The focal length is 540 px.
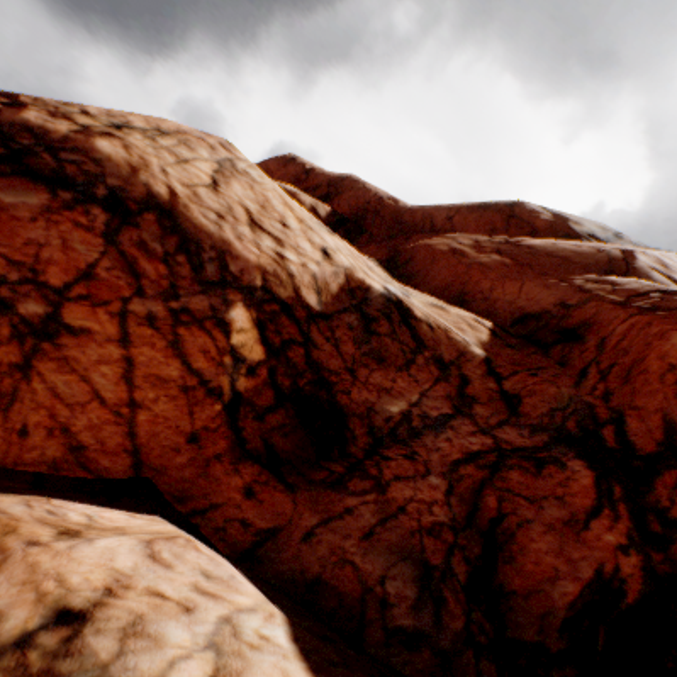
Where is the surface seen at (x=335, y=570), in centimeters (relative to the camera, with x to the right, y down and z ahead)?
(-4, 340, 752)

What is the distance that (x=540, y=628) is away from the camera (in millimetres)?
7920

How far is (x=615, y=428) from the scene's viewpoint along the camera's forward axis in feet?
29.9

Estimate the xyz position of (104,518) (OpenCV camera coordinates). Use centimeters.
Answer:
(-289, 224, 651)

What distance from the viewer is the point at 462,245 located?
57.5ft

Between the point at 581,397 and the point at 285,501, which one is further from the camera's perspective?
the point at 581,397

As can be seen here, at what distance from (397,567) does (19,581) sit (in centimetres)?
502

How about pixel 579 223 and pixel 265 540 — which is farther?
pixel 579 223

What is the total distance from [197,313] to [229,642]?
4.88 metres

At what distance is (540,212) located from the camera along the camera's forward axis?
67.5 feet

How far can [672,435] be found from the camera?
847cm

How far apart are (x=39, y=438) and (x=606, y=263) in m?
13.9

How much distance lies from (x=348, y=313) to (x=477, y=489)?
12.5ft

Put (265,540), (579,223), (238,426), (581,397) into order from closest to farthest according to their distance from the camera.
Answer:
(265,540), (238,426), (581,397), (579,223)

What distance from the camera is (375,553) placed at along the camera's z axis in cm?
778

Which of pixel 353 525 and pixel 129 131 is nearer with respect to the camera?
pixel 353 525

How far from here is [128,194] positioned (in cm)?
860

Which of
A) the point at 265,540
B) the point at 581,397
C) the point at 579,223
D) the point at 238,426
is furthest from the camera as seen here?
the point at 579,223

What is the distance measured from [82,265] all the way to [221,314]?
6.60 ft

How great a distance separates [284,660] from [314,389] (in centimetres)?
505

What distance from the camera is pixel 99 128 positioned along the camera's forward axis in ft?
31.1

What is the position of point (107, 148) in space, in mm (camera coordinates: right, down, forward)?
(-3466, -2786, 8774)

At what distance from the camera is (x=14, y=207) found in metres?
8.04
